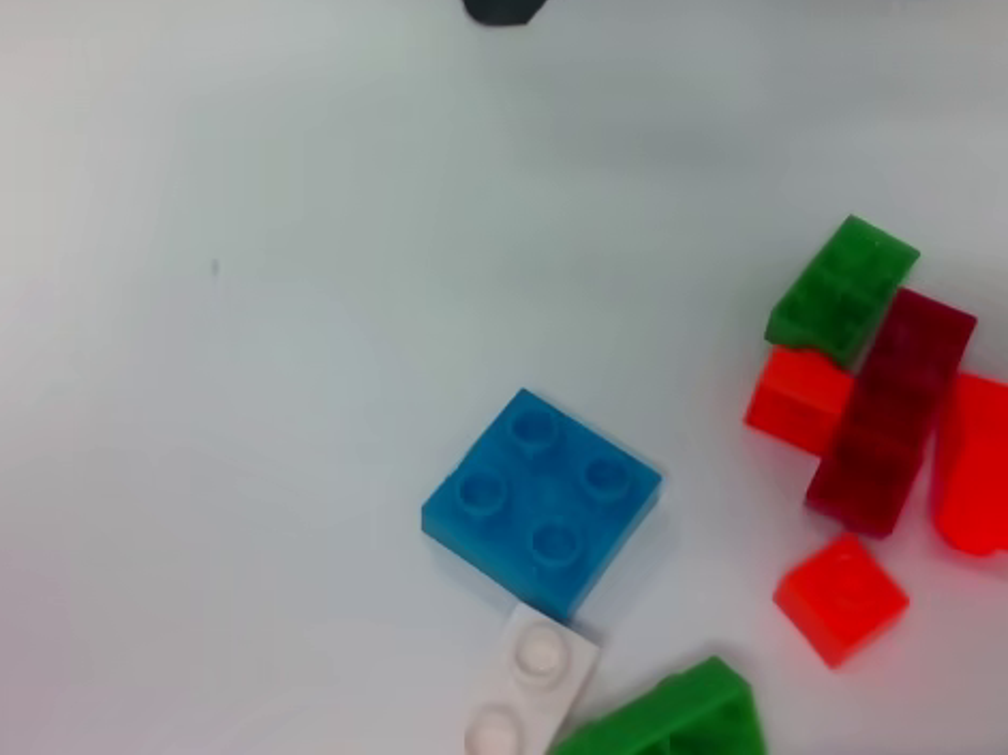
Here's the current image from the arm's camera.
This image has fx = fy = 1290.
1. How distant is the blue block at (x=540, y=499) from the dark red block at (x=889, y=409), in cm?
I'd say 6.7 cm.
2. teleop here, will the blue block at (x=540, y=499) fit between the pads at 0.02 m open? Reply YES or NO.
NO
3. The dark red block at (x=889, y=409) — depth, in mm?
239 mm or so.
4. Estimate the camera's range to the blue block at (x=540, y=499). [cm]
The depth is 23.0 cm.
